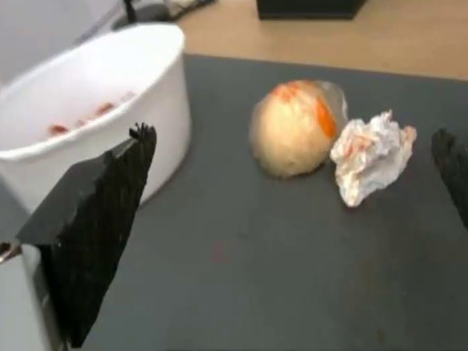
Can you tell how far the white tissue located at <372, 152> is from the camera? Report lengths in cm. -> 26.8 centimetres
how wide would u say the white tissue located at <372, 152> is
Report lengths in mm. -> 58 millimetres
